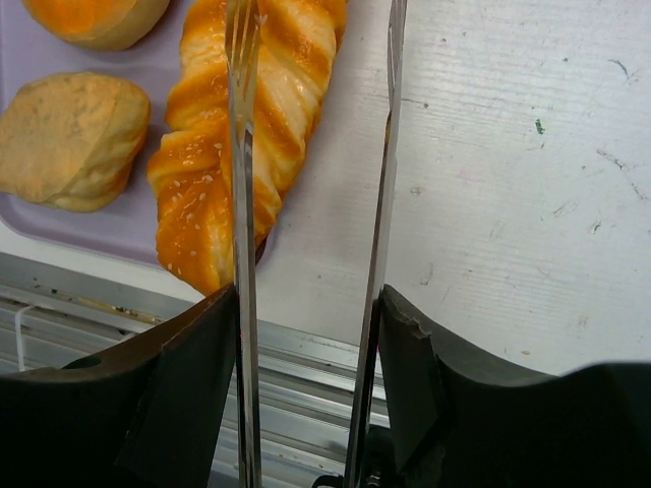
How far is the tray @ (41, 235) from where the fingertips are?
The tray is located 25.8 centimeters from the end effector's fingertips.
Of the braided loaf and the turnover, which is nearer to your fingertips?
Measured against the braided loaf and the turnover, the gripper tips sit closer to the braided loaf.
